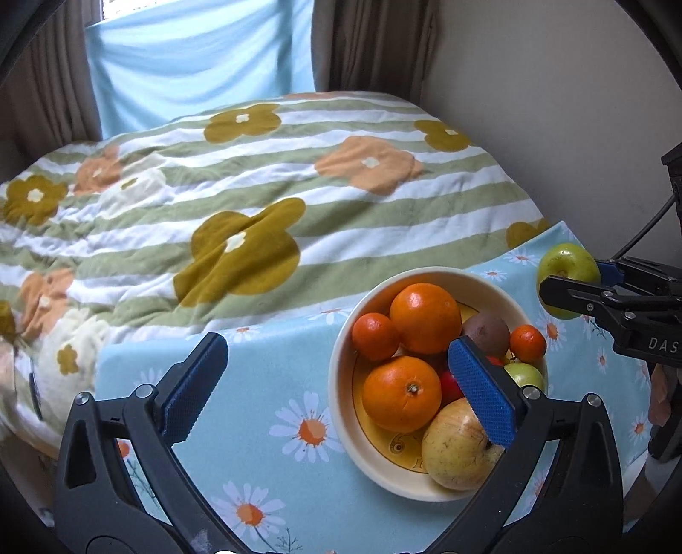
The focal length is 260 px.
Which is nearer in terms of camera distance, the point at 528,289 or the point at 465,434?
the point at 465,434

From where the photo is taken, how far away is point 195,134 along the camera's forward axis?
69.8 cm

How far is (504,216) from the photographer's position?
576 mm

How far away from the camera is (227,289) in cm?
42.7

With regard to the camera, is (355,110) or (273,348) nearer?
(273,348)

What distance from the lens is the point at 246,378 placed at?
0.193 meters

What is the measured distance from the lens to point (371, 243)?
52.0 centimetres

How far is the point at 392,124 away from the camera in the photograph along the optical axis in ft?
2.751

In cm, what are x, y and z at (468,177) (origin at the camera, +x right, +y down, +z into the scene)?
(36.8, -23.5, 65.7)

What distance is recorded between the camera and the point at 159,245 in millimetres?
479

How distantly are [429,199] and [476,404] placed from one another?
1.946 feet

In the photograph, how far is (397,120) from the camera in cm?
86.3

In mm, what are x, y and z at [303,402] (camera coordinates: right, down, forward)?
(-29, 113, 186)

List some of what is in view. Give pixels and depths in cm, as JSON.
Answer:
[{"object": "oranges", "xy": [426, 318], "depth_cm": 17.8}]

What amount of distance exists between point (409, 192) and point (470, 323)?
1.569ft

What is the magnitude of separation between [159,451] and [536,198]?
1092mm

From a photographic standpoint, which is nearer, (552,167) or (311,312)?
(311,312)

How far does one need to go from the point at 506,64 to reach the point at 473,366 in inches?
43.65
